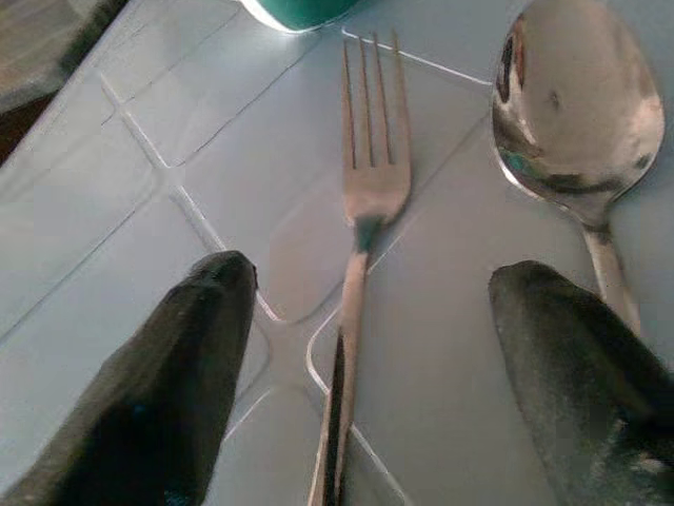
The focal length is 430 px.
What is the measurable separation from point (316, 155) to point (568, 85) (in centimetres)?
8.4

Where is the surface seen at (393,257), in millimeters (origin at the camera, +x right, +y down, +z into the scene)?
(16, 3, 122)

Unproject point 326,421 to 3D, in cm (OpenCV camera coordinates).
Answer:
(-0.2, 4.2, 10.1)

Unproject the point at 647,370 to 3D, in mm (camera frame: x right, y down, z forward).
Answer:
(45, 18, 61)

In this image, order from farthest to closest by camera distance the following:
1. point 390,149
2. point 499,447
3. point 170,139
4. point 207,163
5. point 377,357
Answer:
point 170,139 > point 207,163 > point 390,149 > point 377,357 > point 499,447

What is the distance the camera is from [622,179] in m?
0.103

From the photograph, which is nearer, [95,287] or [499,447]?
[499,447]

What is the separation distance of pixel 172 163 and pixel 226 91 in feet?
0.170

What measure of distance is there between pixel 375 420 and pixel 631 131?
3.68 inches

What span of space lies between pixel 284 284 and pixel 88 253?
0.104m

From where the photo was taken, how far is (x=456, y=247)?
0.381ft

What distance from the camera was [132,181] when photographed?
0.669 feet

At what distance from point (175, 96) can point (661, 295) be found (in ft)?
0.795

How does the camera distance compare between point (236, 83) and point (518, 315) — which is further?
point (236, 83)

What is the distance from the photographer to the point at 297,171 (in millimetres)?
159

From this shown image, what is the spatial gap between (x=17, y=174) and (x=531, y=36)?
298mm

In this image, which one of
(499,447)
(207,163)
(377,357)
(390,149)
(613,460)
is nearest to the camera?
(613,460)

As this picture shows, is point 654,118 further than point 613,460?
Yes

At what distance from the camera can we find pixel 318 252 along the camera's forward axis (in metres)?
0.132

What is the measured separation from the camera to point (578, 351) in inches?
2.68

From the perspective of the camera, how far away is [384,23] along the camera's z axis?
196 mm

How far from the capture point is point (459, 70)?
0.157 meters

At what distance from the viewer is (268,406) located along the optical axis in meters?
0.109
